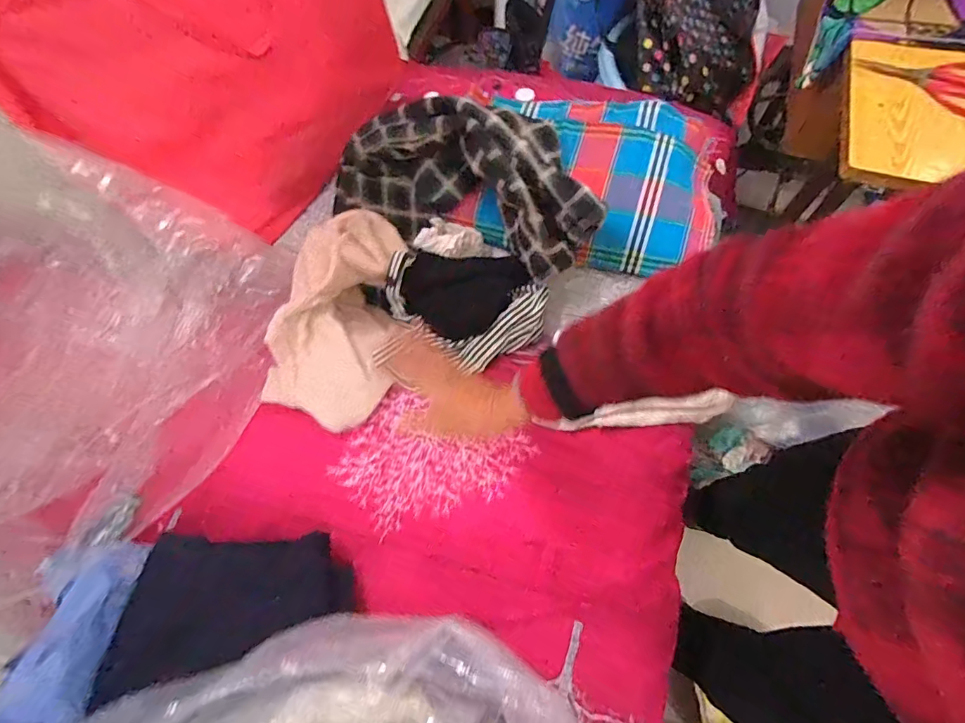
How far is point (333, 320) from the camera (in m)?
0.70
